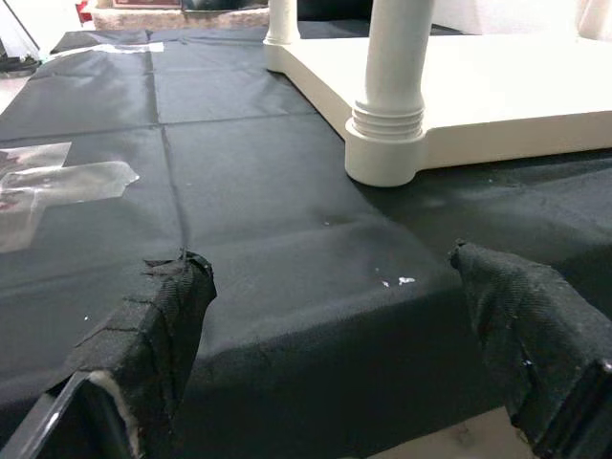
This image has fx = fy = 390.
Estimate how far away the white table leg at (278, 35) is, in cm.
51.2
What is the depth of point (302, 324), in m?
0.175
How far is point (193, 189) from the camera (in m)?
0.269
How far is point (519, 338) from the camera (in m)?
0.075
